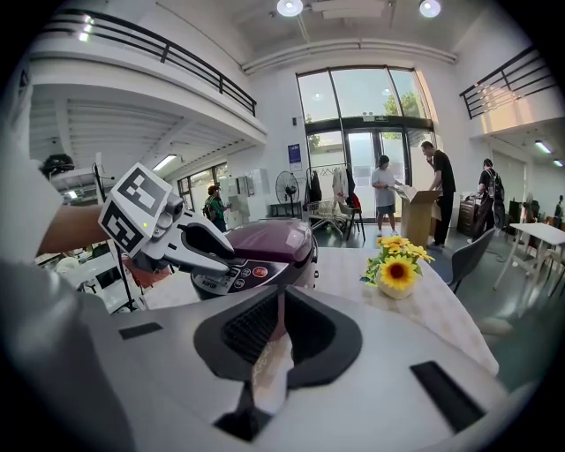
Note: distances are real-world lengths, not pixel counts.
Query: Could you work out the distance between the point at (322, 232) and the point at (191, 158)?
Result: about 4.76 m
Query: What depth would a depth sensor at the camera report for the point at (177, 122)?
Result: about 1.71 m
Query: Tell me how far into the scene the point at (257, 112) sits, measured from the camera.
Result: about 3.09 m
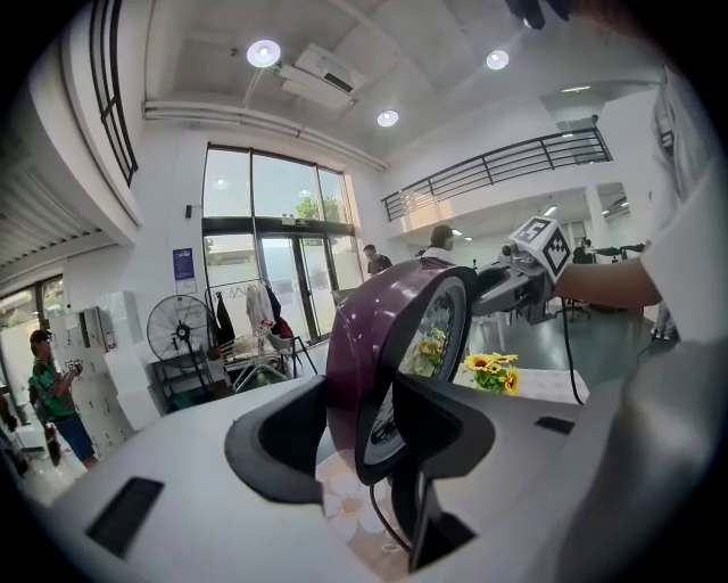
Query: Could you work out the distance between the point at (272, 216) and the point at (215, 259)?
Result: about 1.38 m
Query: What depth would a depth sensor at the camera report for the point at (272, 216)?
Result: about 3.09 m
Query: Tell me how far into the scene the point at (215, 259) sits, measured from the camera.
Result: about 2.35 m
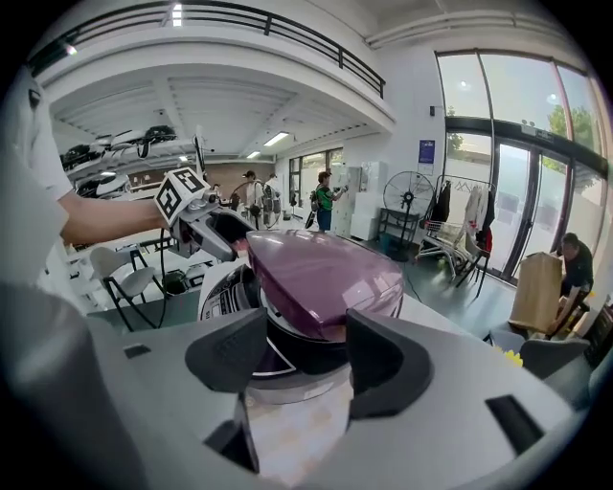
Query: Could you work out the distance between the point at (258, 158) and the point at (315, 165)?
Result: about 2.38 m
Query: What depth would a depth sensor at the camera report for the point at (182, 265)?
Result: about 1.33 m
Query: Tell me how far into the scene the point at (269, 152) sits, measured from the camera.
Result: about 5.01 m
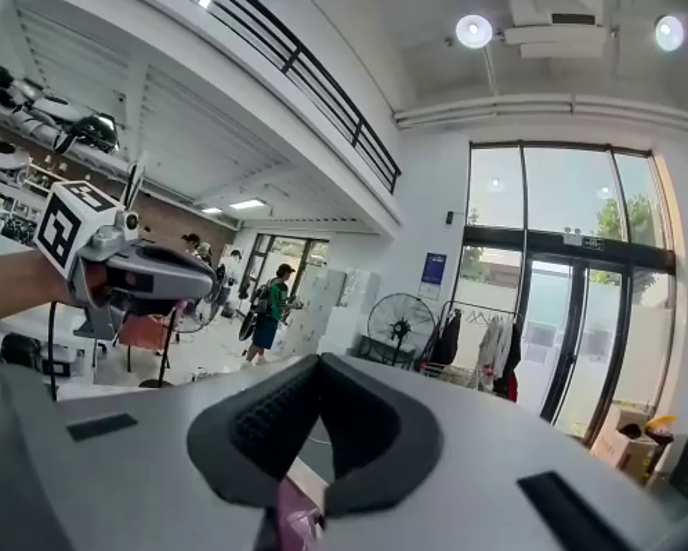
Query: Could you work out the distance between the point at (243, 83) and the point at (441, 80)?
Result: about 4.25 m
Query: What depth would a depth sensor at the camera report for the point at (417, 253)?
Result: about 3.22 m
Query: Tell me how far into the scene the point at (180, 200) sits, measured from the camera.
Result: about 4.48 m
